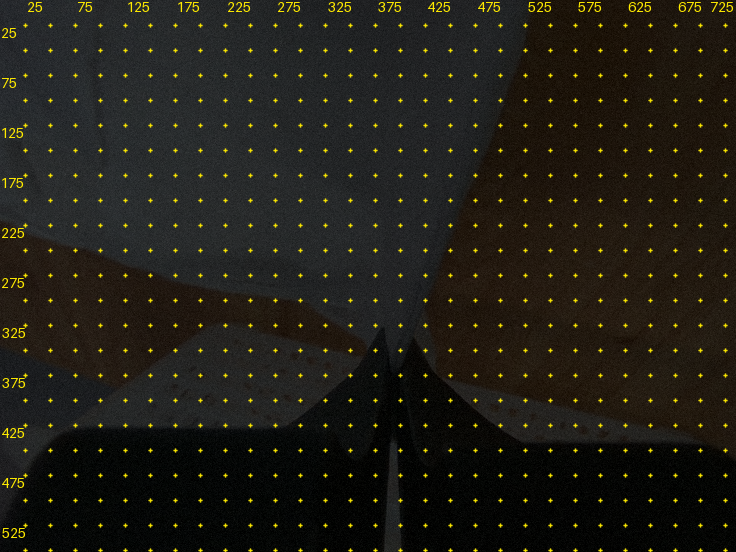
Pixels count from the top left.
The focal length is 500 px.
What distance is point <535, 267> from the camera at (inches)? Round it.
8 inches.

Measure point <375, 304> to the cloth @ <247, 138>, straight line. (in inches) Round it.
4 inches.

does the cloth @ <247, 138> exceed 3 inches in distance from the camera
Yes.

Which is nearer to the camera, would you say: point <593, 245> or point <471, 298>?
Point <593, 245>.

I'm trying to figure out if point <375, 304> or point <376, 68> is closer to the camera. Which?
Point <376, 68>.

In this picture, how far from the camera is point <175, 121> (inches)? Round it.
8 inches.

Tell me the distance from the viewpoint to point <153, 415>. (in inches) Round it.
9 inches.

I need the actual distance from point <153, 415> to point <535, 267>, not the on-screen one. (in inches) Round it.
7 inches.

